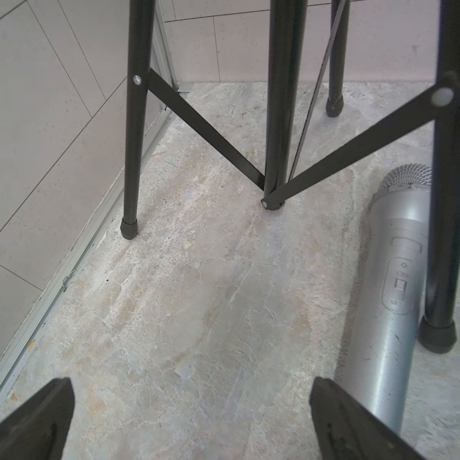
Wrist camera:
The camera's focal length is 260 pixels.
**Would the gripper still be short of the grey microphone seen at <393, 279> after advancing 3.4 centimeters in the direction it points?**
Yes

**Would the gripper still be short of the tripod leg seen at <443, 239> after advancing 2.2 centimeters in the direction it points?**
Yes

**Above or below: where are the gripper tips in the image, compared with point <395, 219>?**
The gripper tips appear below point <395, 219> in the image.

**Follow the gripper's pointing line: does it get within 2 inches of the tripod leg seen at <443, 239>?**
No

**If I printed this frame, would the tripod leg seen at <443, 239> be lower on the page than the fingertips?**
No.

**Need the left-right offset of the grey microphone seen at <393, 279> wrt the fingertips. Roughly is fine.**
It's 13 centimeters to the right.

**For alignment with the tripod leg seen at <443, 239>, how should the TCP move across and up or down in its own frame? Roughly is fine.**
Go 12 centimeters to the right and 3 centimeters up.

